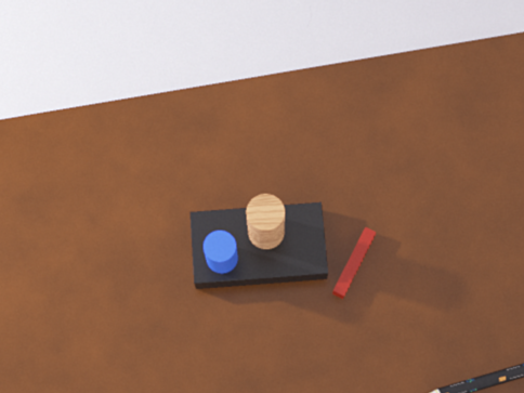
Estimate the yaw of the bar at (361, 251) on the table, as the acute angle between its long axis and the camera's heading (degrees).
around 30 degrees

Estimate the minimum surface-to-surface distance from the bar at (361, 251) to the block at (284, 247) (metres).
around 0.010 m

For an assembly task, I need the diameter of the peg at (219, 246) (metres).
around 0.027 m

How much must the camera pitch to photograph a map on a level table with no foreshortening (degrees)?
around 19 degrees

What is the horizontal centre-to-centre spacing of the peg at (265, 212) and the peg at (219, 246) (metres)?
around 0.045 m

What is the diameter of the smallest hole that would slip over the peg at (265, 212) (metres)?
around 0.032 m

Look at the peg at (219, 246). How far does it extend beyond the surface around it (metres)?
around 0.038 m

